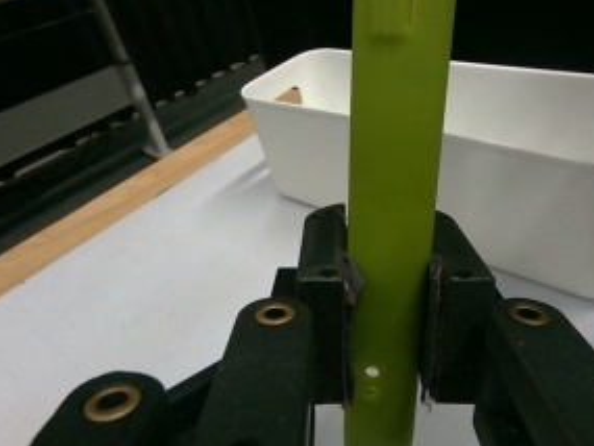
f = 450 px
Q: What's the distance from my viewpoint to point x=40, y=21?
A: The depth is 1.72 metres.
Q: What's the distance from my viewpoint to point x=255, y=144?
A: The depth is 0.48 metres.
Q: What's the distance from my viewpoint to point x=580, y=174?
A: The depth is 0.20 metres.
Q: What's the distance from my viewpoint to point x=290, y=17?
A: The depth is 1.43 metres.
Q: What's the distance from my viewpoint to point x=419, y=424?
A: The depth is 0.22 metres.
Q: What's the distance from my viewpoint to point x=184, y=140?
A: The depth is 2.07 metres.
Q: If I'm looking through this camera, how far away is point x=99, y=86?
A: Point x=99, y=86 sits about 1.70 metres away.
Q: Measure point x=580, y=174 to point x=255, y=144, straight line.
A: They're about 0.34 metres apart.
